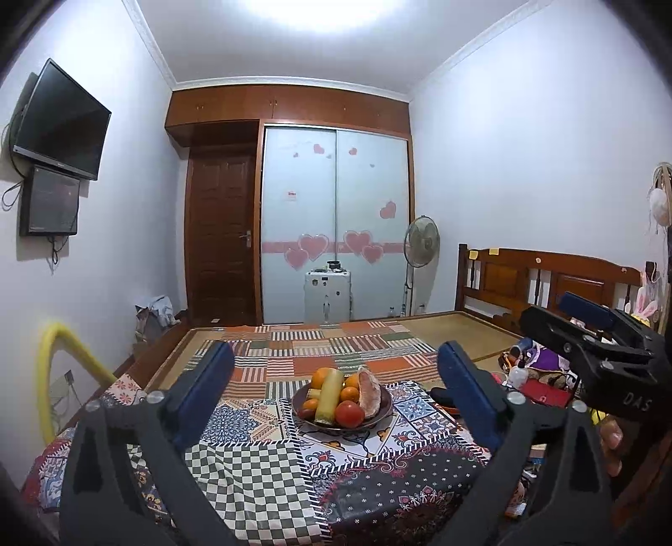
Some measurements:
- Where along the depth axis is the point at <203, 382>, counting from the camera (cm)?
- 8.2 cm
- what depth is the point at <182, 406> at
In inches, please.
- 2.6 in
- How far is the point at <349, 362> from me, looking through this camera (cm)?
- 107.2 cm
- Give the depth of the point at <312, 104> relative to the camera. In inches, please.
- 85.6 in
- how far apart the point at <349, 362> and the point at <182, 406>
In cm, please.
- 107.2 cm
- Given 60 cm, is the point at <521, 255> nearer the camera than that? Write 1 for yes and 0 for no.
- 0
